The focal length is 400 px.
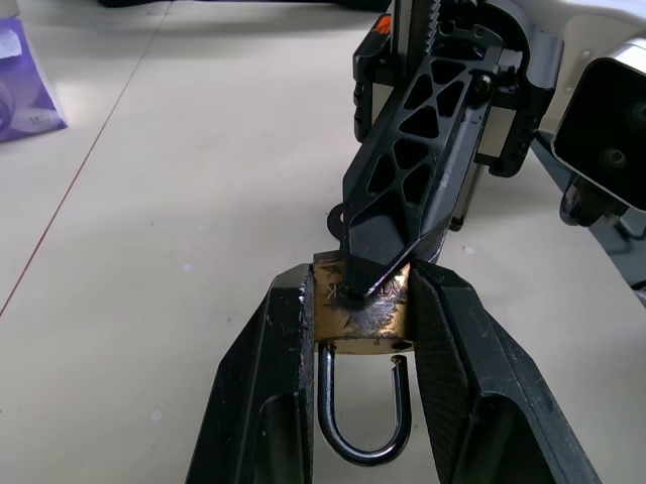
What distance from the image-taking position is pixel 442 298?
0.074 m

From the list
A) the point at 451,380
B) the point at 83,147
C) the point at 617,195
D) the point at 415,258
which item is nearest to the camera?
the point at 451,380

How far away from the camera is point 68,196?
29.1 centimetres

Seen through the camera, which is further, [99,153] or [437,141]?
[99,153]

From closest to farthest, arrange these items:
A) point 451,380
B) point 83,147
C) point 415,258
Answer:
point 451,380, point 415,258, point 83,147

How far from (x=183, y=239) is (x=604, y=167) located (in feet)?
0.754

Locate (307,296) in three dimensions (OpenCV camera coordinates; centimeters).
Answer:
(-0.3, 1.1, 8.1)

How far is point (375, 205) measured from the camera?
96mm

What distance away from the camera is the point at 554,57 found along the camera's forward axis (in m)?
0.119

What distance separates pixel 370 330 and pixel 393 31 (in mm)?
87

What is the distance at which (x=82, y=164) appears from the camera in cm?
31.8

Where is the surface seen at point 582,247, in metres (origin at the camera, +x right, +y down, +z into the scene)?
(0.180, 0.002, 0.272)

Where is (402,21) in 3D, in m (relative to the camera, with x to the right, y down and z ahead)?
(0.022, -0.063, 0.111)

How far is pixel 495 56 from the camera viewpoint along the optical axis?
4.44 inches

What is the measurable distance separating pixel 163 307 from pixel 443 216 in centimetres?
18.3

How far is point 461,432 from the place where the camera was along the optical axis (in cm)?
6.2

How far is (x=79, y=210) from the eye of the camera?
0.281m

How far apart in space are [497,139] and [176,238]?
8.20 inches

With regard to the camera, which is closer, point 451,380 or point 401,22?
point 451,380

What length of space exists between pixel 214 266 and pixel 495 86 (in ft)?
0.616

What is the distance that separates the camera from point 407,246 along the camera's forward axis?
0.092 metres

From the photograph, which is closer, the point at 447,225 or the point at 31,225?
the point at 447,225

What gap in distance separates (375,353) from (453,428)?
3.1cm
